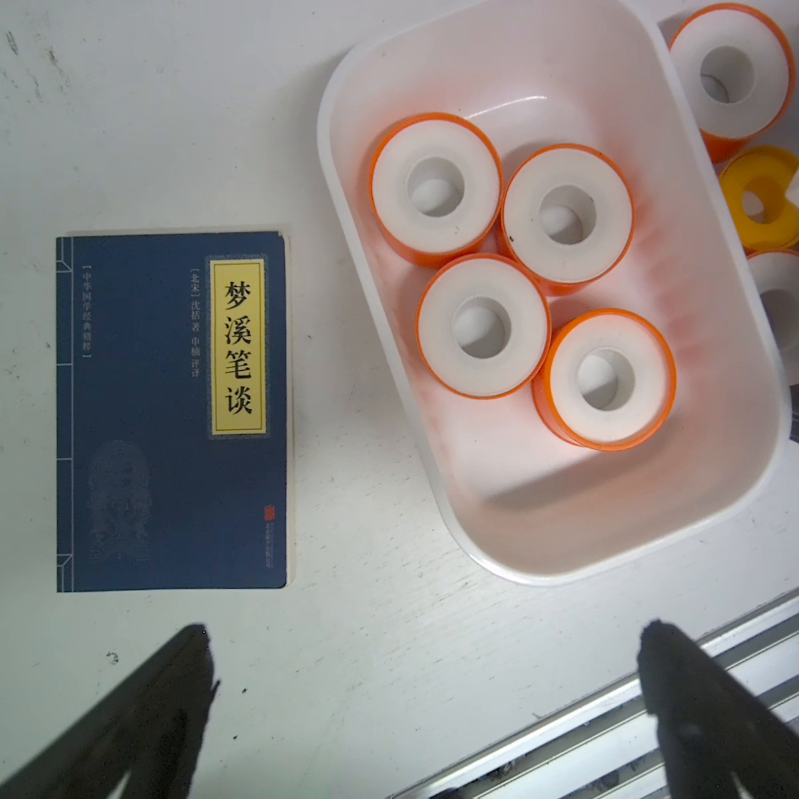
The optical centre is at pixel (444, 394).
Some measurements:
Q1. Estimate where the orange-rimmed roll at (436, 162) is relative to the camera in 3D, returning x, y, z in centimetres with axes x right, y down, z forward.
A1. -0.2, -11.6, 23.8

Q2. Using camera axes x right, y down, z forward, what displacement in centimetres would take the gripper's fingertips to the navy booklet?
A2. -14.7, -6.3, 15.3

